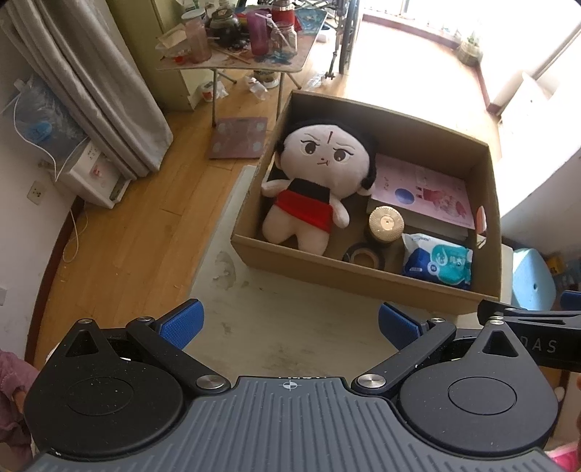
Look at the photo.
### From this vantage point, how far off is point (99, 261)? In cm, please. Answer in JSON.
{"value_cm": 100.3}

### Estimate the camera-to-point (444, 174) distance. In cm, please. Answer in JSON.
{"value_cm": 45.2}

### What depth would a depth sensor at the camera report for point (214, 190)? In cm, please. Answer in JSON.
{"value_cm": 108.4}

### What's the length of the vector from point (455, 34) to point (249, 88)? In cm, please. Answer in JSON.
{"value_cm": 166.2}

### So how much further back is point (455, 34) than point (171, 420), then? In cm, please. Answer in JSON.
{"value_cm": 129.9}

